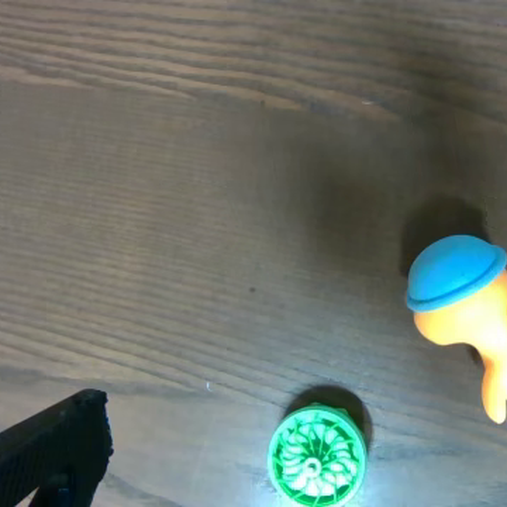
Question: Left of the end effector or right of it, where's the blue cap? Format: JSON
Answer: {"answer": "right"}

Question: How far does the TCP still need to travel forward to reach the level of the blue cap, in centimetres? Format: JSON
Answer: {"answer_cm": 12.0}

